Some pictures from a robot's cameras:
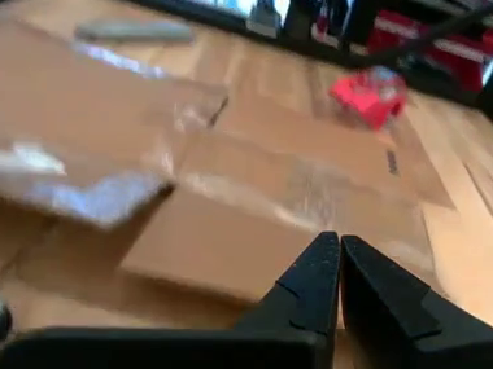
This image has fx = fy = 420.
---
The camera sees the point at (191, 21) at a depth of sixty-seven centimetres.
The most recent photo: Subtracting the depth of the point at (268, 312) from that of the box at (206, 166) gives twenty-seven centimetres.
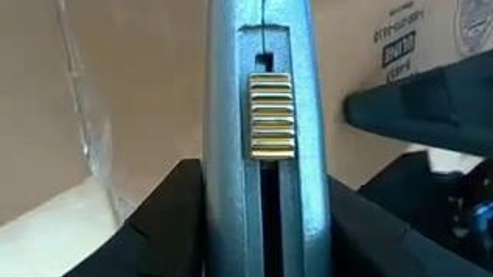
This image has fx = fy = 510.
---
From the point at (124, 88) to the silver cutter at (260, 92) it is twelve centimetres.
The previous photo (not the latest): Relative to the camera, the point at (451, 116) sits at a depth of sixty-three centimetres.
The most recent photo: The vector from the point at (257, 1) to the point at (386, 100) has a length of twelve centimetres.
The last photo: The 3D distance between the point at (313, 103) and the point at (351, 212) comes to two centimetres.
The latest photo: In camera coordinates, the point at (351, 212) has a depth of eight centimetres.
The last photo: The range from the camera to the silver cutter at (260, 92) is eight centimetres.
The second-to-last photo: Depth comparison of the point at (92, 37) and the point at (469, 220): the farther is the point at (92, 37).
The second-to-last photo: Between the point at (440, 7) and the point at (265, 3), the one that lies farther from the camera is the point at (440, 7).
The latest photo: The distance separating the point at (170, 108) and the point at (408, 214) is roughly fourteen centimetres.
